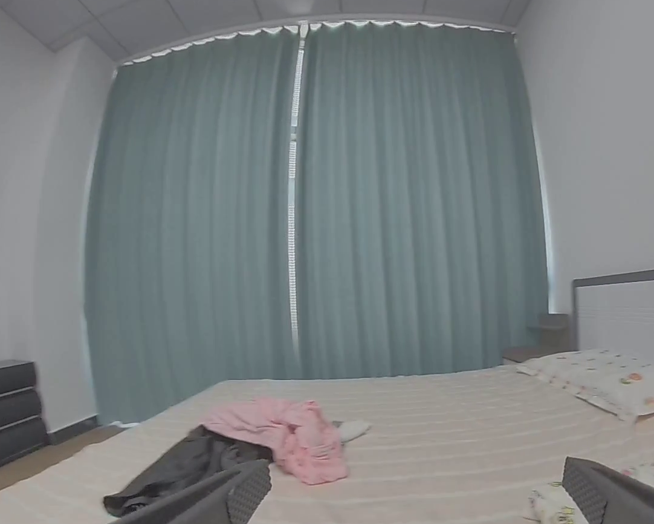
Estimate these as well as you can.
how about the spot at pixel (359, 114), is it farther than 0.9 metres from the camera Yes.
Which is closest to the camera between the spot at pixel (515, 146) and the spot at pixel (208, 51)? spot at pixel (515, 146)
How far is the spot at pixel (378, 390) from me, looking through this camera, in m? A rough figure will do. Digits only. 1.3
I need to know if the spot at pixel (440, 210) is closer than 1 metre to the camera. No.
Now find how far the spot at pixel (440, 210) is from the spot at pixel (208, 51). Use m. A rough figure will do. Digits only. 2.2
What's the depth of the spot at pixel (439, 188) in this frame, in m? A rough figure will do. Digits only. 1.9
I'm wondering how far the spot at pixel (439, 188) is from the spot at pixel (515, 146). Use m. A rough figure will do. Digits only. 0.7
